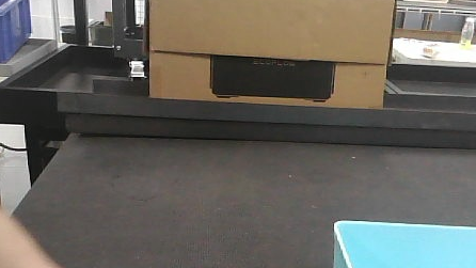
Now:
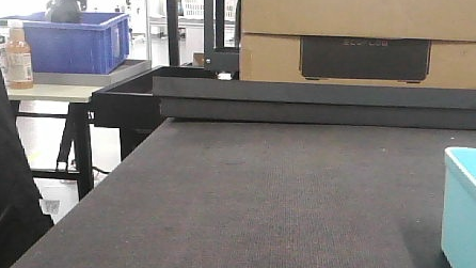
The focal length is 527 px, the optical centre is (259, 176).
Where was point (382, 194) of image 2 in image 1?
[285, 237]
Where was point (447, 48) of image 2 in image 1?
[351, 69]
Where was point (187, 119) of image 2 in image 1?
[94, 134]
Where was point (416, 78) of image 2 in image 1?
[322, 97]
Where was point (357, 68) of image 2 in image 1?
[266, 87]
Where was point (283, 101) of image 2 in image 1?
[194, 119]
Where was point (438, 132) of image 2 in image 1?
[341, 149]
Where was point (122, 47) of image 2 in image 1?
[24, 26]
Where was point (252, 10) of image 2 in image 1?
[161, 28]
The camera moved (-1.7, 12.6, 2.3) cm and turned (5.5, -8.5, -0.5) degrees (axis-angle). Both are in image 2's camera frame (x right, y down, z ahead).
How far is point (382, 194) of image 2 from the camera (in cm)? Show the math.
Match in image 1: (285, 237)
Lens distortion: small
Corrected for the turn = (285, 237) rotated by (-5.5, 8.5, 0.5) degrees = (365, 291)
Disparity in y = 291 − 194 = 97 px
Pixels from centre = 291 − 176 = 115 px
Depth = (focal length × move down − pixels from centre × move ahead) ÷ disparity = (527 × 12.6 − 115 × 2.3) ÷ 97 = (6640.2 − 264.5) ÷ 97 = 6375.7 ÷ 97 = 65.7 cm
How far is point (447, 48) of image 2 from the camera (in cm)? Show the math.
Match in image 1: (351, 69)
Lens distortion: small
Corrected for the turn = (351, 69) rotated by (-5.5, 8.5, 0.5) degrees = (433, 119)
Disparity in y = 119 − 48 = 71 px
Pixels from centre = 119 − 176 = -57 px
Depth = (focal length × move down − pixels from centre × move ahead) ÷ disparity = (527 × 12.6 − (-57) × 2.3) ÷ 71 = (6640.2 − (-131.1)) ÷ 71 = 6771.3 ÷ 71 = 95.4 cm
